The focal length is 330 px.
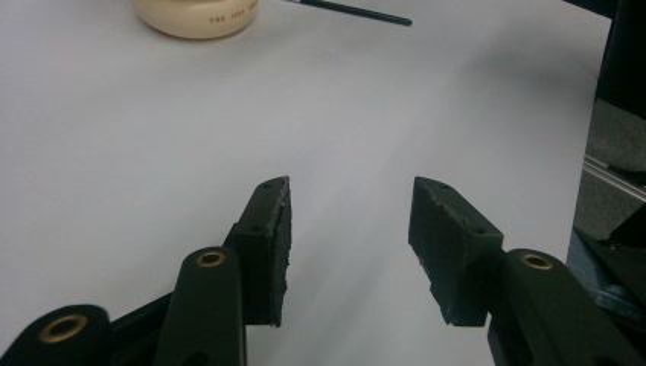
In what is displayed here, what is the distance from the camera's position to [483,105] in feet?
0.90

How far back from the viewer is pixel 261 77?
0.842 ft

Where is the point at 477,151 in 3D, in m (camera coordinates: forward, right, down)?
(0.245, 0.115, -0.023)

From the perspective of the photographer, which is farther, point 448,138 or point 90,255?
point 448,138

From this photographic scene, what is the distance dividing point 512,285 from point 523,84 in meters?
0.30

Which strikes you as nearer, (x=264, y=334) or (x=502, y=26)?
(x=264, y=334)

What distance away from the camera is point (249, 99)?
0.24m

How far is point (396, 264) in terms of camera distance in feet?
0.61

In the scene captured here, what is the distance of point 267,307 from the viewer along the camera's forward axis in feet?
0.25

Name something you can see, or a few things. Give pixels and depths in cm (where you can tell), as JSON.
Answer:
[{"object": "cream ribbed holder", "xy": [197, 16], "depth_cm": 24.9}, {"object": "thin dark brush", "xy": [351, 8]}]

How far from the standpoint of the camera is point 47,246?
0.537 feet

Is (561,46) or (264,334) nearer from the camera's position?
(264,334)

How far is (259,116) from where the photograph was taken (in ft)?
0.77

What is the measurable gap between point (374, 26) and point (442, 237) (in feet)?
0.95

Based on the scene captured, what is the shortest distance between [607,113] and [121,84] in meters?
1.70

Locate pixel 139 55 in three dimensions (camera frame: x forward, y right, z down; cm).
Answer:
(25.1, -14.0, -9.7)

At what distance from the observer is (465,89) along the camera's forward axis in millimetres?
285

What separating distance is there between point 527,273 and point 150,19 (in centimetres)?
29.8
